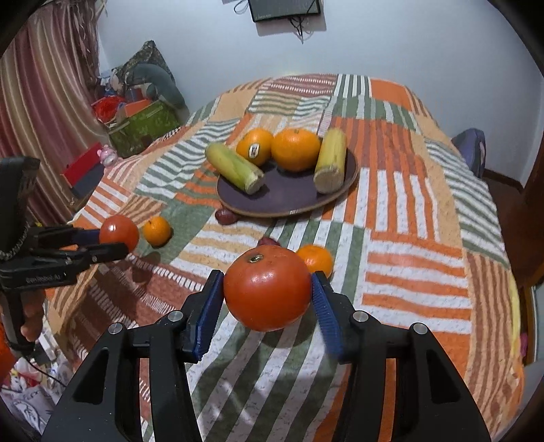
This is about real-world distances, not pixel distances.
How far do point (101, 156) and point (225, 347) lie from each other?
3.536ft

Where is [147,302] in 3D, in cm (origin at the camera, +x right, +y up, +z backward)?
(-12.2, -8.0, -18.3)

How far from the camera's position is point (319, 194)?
0.783 feet

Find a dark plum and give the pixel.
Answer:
[268,242]

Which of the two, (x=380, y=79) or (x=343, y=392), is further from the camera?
(x=380, y=79)

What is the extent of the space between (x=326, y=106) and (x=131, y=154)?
1558 millimetres

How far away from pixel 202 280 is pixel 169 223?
0.349ft

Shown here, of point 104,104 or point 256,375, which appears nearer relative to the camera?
point 256,375

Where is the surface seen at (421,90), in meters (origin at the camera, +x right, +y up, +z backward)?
(0.950, 0.828, -0.813)

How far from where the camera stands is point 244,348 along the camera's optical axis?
0.459 ft

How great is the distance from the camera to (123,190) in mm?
358

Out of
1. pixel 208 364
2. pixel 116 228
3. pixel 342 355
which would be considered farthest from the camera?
pixel 116 228

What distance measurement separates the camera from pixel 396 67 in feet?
2.568

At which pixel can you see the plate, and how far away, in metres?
(292,196), 0.254 metres

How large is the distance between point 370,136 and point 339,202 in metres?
0.201

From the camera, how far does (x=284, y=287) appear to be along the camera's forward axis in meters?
0.100

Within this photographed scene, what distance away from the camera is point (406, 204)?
0.201 meters

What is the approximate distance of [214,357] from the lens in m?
0.135

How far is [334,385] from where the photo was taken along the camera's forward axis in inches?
4.23
